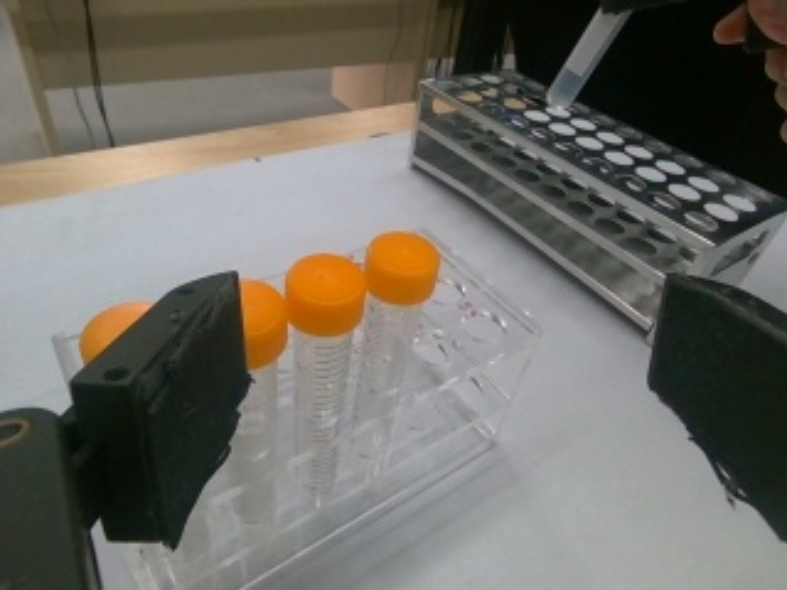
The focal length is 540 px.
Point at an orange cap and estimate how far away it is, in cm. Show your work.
Location: (325, 276)
Edges: (286, 295), (365, 295)
Size in pixels = 365 − 286 = 79 px
Real size ≈ 1.9 cm
Distance from the camera = focal length × real size / size in pixels = 540 × 1.9 / 79 = 13.0 cm
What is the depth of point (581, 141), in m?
0.35
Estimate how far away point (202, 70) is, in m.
1.46
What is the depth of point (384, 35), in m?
1.66
